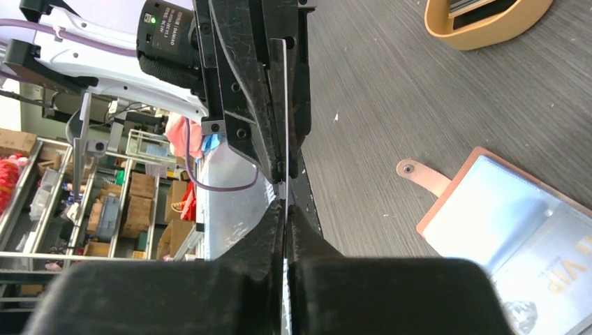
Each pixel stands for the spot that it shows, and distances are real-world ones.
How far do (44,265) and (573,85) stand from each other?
4.118m

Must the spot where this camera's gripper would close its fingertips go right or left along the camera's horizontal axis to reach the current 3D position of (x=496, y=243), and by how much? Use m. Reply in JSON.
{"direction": "right", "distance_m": 0.171}

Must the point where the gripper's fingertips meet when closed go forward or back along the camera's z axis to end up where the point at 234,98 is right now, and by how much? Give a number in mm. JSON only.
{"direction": "forward", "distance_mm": 43}

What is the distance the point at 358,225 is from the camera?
39.4 centimetres

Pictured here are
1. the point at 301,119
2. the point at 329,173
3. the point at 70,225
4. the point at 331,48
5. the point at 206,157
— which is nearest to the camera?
the point at 301,119

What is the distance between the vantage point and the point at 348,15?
51.6 centimetres

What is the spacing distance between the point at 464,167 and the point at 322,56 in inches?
14.39

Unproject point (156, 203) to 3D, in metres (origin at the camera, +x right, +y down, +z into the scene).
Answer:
(-1.788, 0.422, 3.945)

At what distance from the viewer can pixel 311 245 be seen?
9.0 centimetres

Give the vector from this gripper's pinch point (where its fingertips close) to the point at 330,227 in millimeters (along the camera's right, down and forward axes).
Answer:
(59, 64, 291)

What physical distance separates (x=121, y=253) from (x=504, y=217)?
13.060 ft

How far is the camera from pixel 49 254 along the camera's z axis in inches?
123.79

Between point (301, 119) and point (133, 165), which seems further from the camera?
point (133, 165)

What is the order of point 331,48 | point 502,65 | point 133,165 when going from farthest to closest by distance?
point 133,165 → point 331,48 → point 502,65

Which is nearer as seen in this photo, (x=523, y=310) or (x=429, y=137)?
(x=523, y=310)

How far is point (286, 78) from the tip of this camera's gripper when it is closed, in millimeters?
67

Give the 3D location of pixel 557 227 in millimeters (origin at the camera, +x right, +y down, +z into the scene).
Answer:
(189, 40, 213)

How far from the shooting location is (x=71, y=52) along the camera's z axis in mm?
323

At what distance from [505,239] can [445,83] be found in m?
0.175

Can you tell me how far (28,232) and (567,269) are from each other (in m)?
4.215

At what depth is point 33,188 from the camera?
3343 millimetres

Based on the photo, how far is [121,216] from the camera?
3.568m

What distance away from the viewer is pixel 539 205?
8.95 inches

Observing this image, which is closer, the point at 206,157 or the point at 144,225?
the point at 206,157

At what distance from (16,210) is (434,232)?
13.729 ft

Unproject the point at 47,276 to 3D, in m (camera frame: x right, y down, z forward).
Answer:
(-2.535, 1.094, 3.095)

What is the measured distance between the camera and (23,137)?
3.360m
